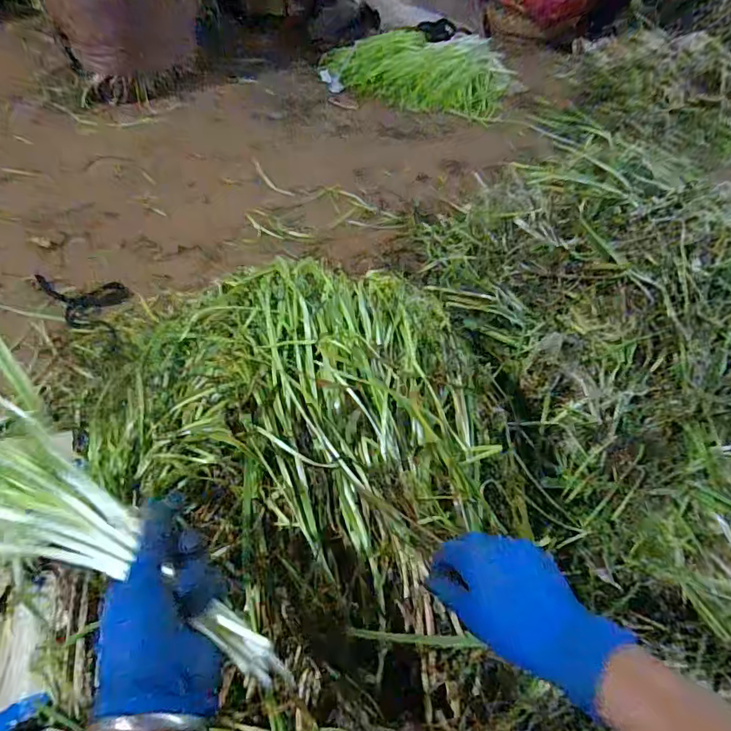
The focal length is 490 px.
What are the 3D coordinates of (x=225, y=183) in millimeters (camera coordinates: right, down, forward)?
(-364, -474, 1280)

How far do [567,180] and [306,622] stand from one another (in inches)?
38.91

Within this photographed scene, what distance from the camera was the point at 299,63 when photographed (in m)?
1.682

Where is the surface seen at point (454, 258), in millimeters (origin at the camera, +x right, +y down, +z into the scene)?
(195, -235, 1080)

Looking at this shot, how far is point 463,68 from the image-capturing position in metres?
1.693

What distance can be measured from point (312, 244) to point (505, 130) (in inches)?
34.36

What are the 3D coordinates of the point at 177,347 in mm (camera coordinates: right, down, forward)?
(-240, -23, 629)

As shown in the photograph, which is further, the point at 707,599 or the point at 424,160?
the point at 424,160

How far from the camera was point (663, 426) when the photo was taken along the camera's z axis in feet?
2.690

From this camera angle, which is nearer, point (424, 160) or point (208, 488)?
point (208, 488)

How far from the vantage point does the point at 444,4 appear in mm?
1995

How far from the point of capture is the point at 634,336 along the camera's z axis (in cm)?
84.1

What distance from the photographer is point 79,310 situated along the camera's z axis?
0.976 meters

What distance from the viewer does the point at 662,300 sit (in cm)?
86.6

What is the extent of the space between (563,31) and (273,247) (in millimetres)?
1641

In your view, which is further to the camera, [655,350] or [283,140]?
[283,140]

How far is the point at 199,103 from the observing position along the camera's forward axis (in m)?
1.523

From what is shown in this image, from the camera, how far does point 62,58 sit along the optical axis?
4.891 ft

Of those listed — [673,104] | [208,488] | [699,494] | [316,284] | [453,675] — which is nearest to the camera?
[453,675]

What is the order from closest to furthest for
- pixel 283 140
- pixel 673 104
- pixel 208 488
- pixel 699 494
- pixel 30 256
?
pixel 208 488, pixel 699 494, pixel 30 256, pixel 283 140, pixel 673 104

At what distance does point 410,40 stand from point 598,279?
4.064ft

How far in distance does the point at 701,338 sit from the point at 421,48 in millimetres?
1355

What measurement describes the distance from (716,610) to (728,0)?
85.64 inches
